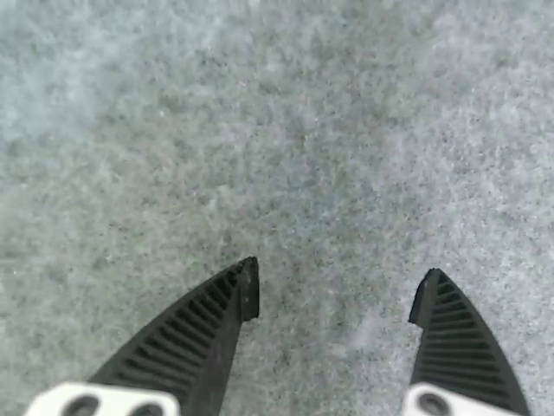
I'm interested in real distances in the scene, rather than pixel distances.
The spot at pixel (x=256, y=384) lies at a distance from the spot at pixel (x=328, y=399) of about 1 in.
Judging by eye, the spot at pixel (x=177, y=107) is 5 in from the camera.
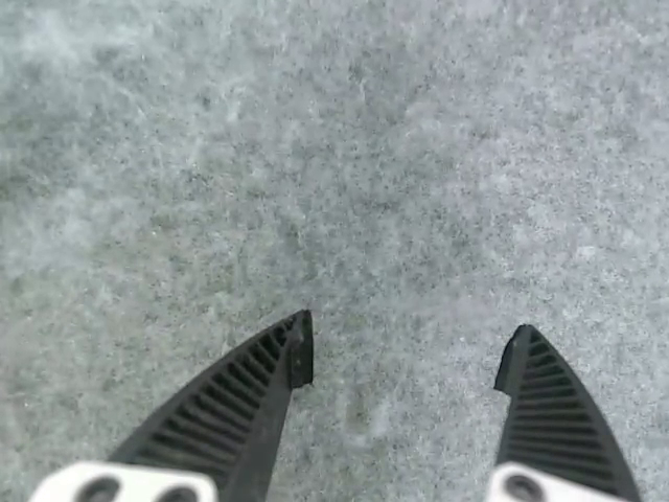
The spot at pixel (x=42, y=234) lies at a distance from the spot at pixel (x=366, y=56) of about 5 in.
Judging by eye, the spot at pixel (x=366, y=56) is 7 in from the camera.
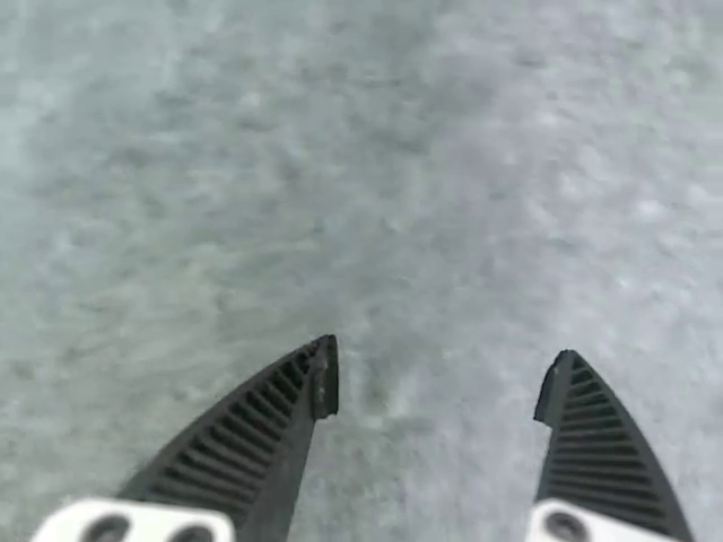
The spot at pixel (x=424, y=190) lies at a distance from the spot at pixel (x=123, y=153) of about 3 in.
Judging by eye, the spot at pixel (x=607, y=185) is 7 in from the camera.
